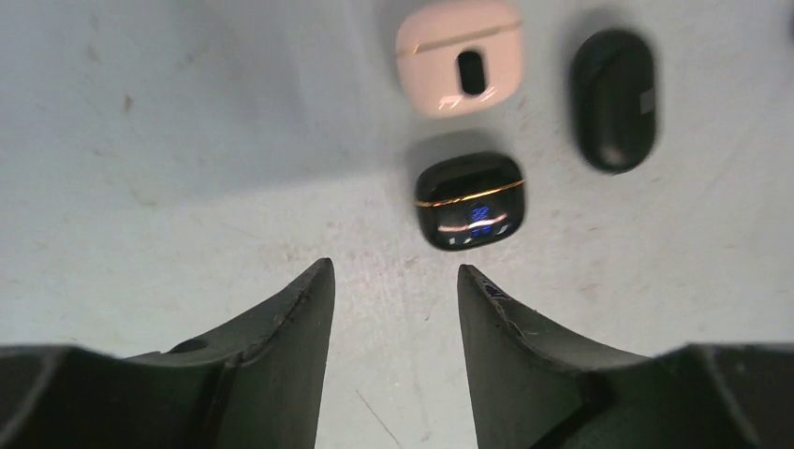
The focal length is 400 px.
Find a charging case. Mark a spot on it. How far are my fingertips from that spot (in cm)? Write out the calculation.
Where the fingertips would meet: at (393, 273), depth ≈ 14.9 cm
Charging case: at (459, 37), depth ≈ 15.8 cm
Forward = object depth - fingertip depth = 15.8 - 14.9 = 0.9 cm
Right of the fingertips ≈ 2.6 cm
Down from the fingertips ≈ -9.2 cm
Distance = √(forward² + right² + down²) = √(0.9² + 2.6² + (-9.2)²) = 9.6 cm
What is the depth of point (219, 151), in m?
0.180
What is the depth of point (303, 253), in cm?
20.2
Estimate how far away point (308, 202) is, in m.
0.194
